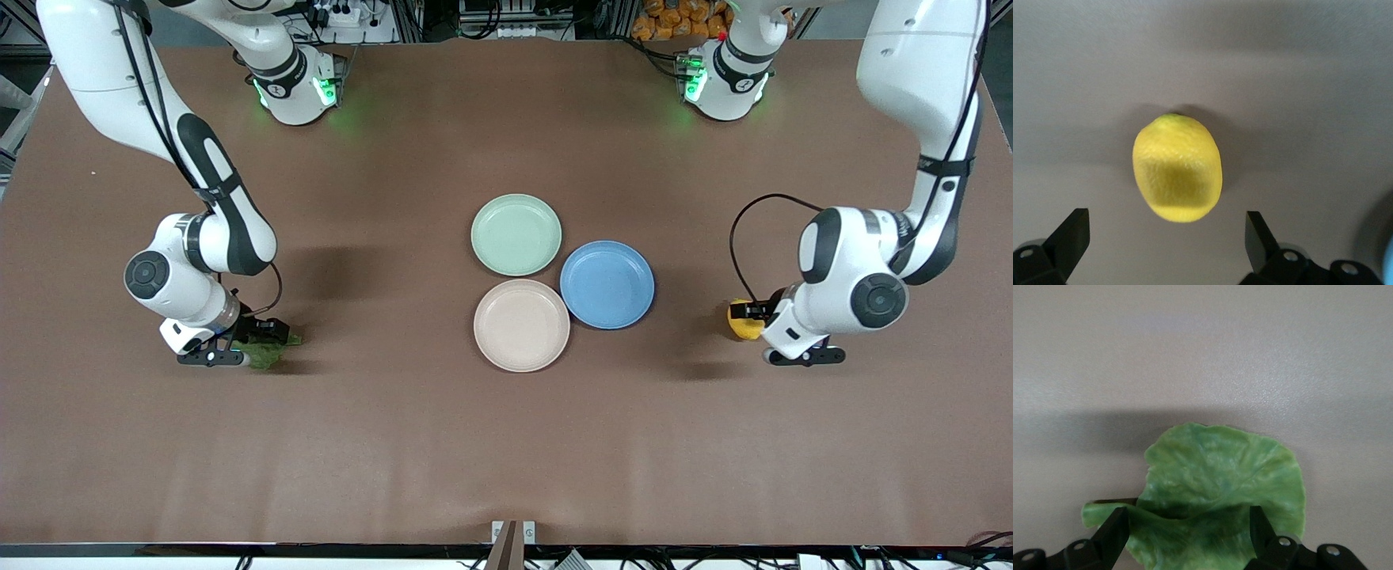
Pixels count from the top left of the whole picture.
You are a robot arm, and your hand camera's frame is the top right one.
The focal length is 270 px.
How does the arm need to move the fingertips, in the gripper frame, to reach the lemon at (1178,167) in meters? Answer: Right: 0.007 m, up: 0.036 m, back: 0.001 m.
